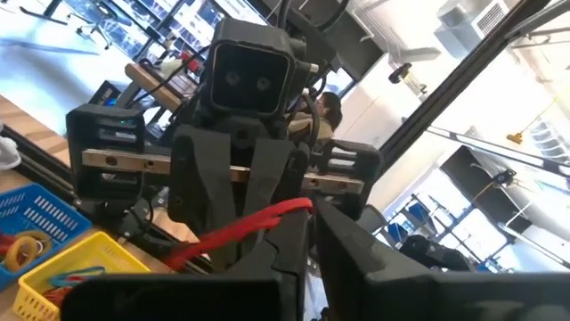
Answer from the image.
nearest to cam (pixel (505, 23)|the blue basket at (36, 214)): The blue basket at (36, 214)
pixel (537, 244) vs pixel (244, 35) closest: Pixel (244, 35)
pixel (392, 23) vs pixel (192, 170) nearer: Pixel (192, 170)
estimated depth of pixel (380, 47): 4.12 meters
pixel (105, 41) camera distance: 3.78 meters
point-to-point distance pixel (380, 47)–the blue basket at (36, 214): 4.41 meters
